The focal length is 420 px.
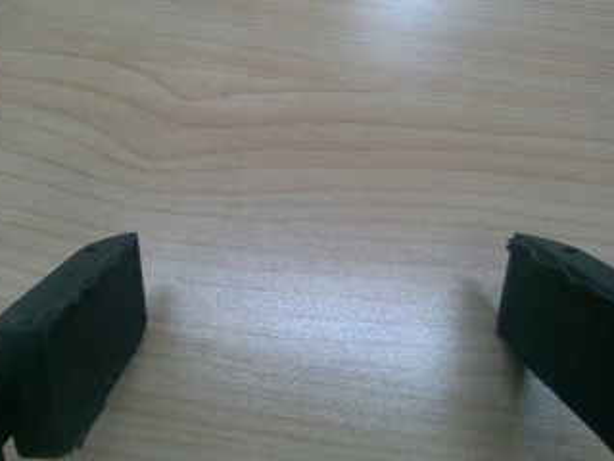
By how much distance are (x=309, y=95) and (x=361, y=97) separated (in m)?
0.02

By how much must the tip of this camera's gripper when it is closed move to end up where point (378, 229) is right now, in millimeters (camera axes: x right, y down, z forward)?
(17, -9, 2)

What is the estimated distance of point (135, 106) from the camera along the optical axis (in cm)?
13.1

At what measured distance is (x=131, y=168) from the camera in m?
0.12

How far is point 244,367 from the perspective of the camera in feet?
0.31

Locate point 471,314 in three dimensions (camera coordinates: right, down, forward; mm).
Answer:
(40, 21, 105)

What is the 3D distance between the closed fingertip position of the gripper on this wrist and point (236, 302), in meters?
0.02

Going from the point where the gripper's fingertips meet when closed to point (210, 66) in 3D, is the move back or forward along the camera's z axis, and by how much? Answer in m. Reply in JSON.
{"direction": "forward", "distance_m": 0.028}

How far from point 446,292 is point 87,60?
138 mm

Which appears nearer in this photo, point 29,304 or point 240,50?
point 29,304

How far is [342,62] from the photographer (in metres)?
0.14

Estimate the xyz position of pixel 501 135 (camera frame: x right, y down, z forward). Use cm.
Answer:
(6.0, -2.9, 13.2)

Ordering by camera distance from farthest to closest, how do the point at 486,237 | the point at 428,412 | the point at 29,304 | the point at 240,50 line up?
1. the point at 240,50
2. the point at 486,237
3. the point at 428,412
4. the point at 29,304

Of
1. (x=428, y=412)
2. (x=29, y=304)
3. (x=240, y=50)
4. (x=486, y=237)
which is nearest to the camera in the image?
(x=29, y=304)

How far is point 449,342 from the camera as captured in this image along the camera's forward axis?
10.1 centimetres

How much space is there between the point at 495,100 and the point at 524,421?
0.10 metres

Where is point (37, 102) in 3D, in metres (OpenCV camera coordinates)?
(-0.088, -0.042, 0.130)

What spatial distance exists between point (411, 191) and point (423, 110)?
0.104ft

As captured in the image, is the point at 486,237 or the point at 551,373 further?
the point at 486,237

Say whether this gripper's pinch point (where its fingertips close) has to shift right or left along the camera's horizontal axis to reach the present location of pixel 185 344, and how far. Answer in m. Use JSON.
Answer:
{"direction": "left", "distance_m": 0.032}

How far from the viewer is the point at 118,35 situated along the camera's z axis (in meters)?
0.15

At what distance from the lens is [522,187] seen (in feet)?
0.41

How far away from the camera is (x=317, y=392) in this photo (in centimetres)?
9.4

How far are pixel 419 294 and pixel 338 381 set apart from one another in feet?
0.10

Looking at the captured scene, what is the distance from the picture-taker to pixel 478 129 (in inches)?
5.23

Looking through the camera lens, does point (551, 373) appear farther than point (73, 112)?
No

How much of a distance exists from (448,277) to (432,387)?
1.10 inches
